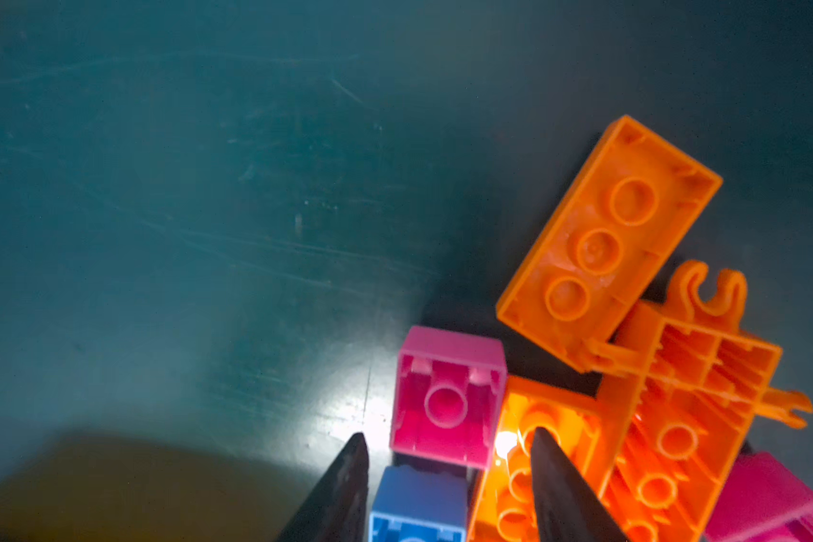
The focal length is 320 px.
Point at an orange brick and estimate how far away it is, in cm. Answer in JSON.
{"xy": [639, 194], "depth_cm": 9.5}
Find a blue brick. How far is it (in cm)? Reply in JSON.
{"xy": [416, 541], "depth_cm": 10.6}
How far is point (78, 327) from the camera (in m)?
0.13
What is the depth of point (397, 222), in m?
0.11
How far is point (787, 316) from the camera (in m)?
0.10
